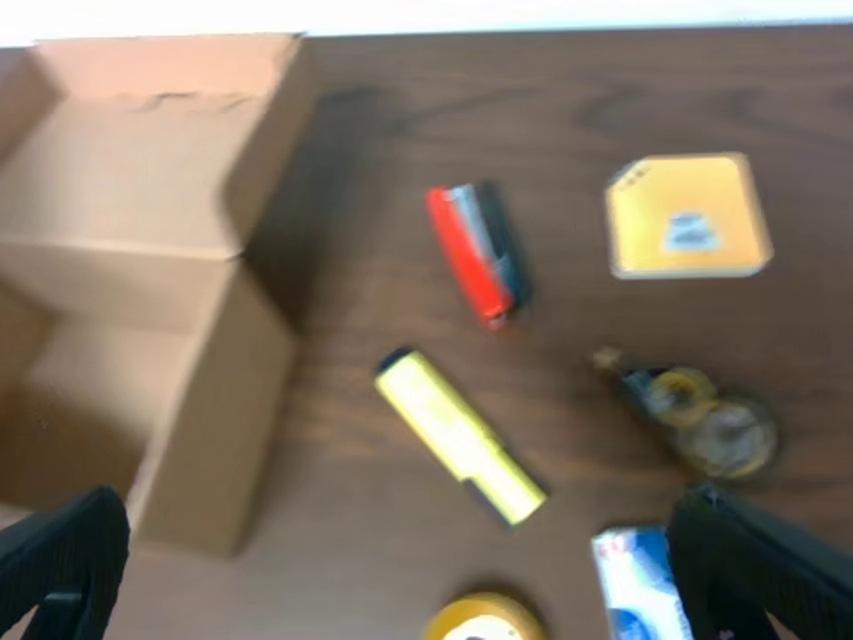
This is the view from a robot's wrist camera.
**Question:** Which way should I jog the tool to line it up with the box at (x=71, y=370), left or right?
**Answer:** left

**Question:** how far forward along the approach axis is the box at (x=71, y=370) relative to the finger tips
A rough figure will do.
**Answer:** 26 centimetres

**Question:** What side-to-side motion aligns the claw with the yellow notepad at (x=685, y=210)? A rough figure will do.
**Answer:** right 18 centimetres

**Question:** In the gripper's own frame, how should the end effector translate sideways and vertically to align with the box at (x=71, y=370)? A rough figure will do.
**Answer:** left 22 centimetres and down 12 centimetres

